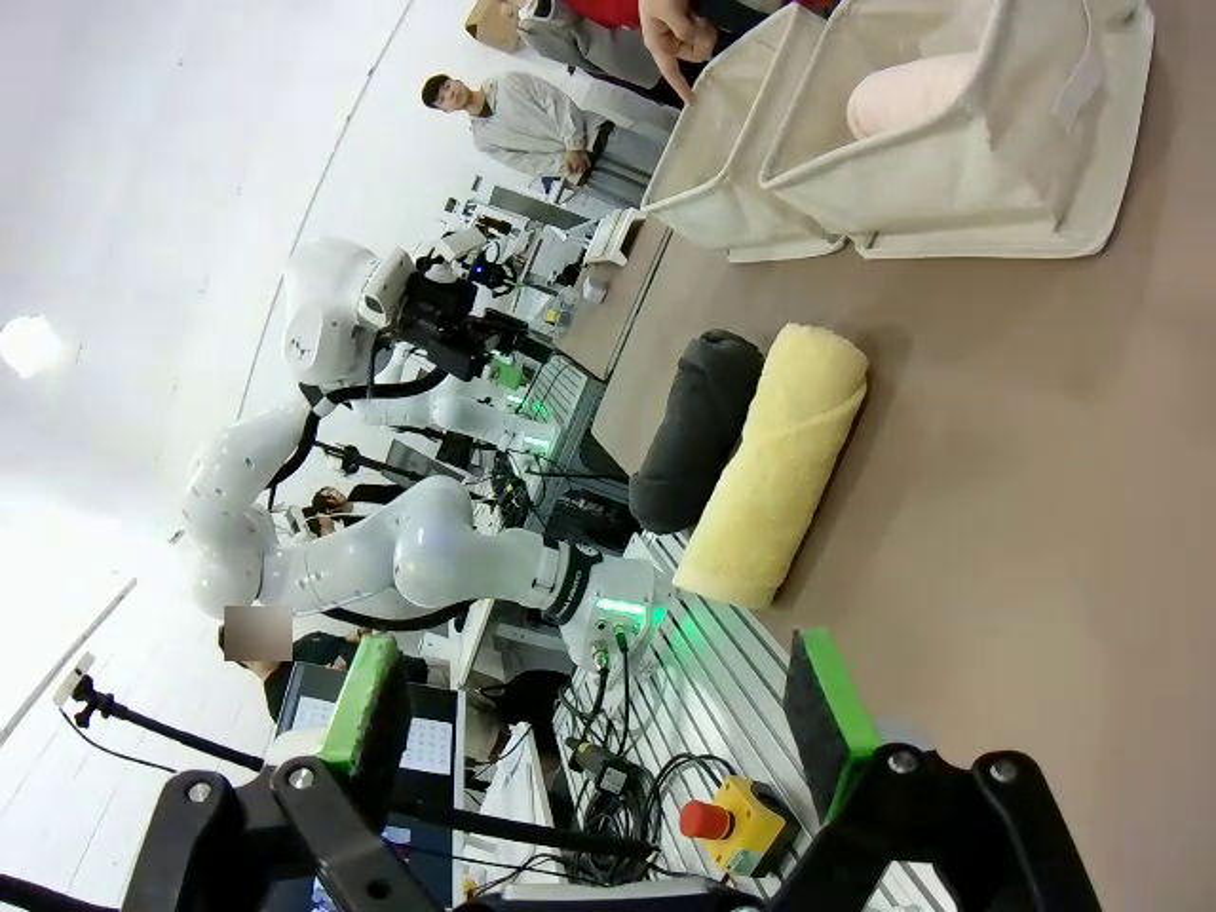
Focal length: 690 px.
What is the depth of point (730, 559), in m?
0.50
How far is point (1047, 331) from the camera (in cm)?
34.6
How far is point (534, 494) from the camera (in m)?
2.14
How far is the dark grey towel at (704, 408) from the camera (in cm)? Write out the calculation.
Physical size ≈ 20.3 cm
Edge pixels: (655, 530), (734, 337)
Apparent size = √((734 - 655)² + (530 - 337)²) = 209 px
Depth = focal length × physical size / apparent size = 690 × 20.3 / 209 = 67.0 cm
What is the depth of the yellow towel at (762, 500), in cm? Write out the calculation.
Physical size ≈ 21.1 cm
Edge pixels: (722, 598), (833, 334)
Apparent size = √((833 - 722)² + (598 - 334)²) = 286 px
Depth = focal length × physical size / apparent size = 690 × 21.1 / 286 = 50.9 cm
